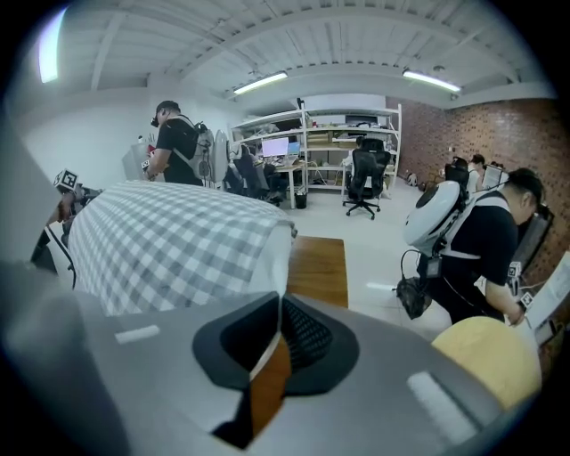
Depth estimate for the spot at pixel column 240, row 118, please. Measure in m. 2.99 metres
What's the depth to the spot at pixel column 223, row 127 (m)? 2.58 metres
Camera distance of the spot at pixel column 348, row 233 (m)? 1.51 metres
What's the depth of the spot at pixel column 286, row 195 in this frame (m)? 2.61 metres
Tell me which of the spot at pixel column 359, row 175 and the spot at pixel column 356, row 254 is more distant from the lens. the spot at pixel column 359, row 175
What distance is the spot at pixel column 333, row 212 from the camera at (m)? 1.99 metres
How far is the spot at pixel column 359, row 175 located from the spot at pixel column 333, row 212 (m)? 0.65 metres
